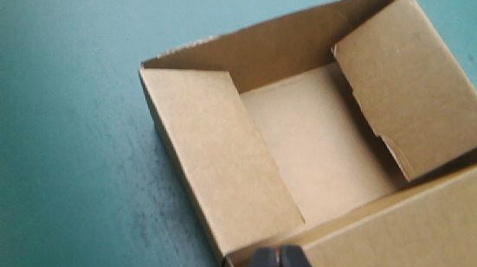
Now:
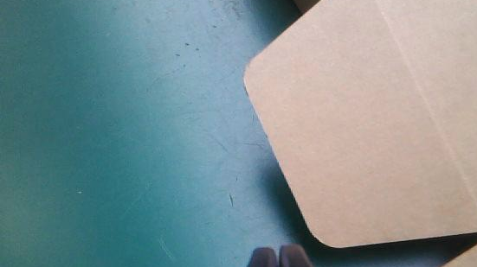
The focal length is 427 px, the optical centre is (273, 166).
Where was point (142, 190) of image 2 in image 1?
out of view
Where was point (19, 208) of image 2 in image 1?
out of view
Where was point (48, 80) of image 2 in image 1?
out of view
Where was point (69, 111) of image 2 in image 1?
out of view
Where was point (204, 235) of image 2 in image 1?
out of view
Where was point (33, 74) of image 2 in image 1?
out of view
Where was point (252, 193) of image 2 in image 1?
out of view
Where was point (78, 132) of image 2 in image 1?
out of view
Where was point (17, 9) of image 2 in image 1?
out of view
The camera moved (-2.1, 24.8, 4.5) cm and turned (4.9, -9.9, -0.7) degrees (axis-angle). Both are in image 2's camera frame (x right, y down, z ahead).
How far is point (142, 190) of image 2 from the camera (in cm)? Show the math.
In image 1: out of view, so can't triangulate
Depth by eye ~ 30.8 cm
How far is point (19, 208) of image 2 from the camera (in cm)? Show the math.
In image 1: out of view, so can't triangulate
Depth by eye ~ 30.1 cm
